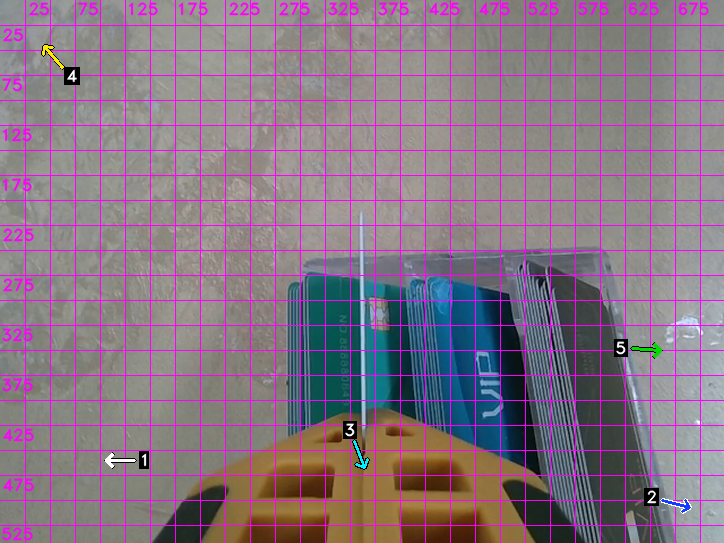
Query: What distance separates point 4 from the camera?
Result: 0.293 m
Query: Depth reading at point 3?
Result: 0.067 m
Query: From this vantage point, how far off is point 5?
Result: 0.176 m
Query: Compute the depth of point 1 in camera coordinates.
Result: 0.202 m
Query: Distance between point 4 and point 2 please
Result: 0.428 m
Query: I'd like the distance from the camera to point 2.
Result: 0.159 m
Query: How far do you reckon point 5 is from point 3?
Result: 0.163 m
